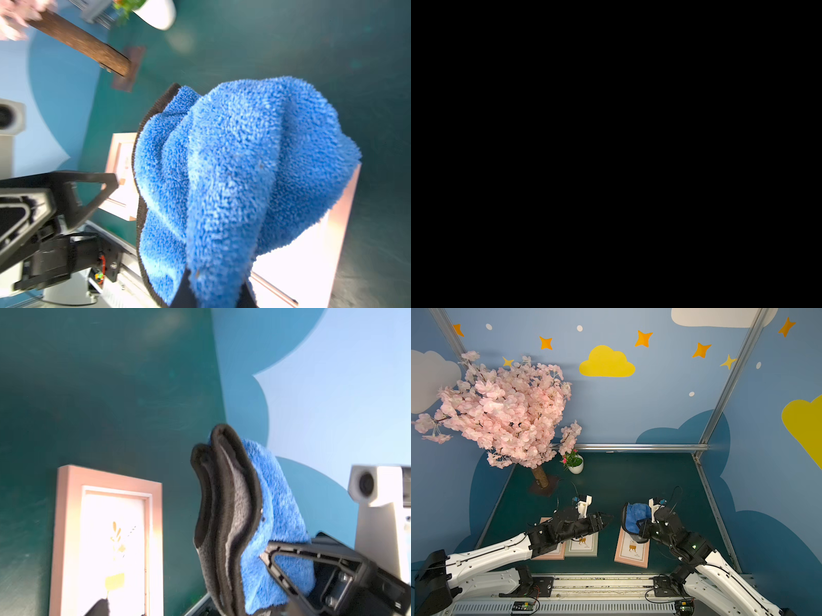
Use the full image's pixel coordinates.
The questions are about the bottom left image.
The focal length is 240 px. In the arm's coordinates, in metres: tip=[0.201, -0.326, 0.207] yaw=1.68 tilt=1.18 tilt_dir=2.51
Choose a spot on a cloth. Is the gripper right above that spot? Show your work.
Cloth: at (274, 516)
Going straight down, the gripper lands at: (1, 559)
Gap right in the image ≈ 0.112 m
Gap up in the image ≈ 0.031 m
Image right, in the arm's axes = (cos(yaw), sin(yaw)) = (cos(1.68), sin(1.68)) = (-0.109, 0.994)
Image up, in the arm's axes = (-sin(yaw), cos(yaw)) = (-0.994, -0.109)
Move = gap right × image right + gap up × image up = 0.112 × (-0.109, 0.994) + 0.031 × (-0.994, -0.109) = (-0.043, 0.108) m
Goal = tip + move = (0.201, -0.326) + (-0.043, 0.108) = (0.158, -0.218) m
Length of the move = √((-0.043)² + 0.108²) = 0.116 m
Lined up (within 0.02 m)? 0.116 ≥ 0.02, so no
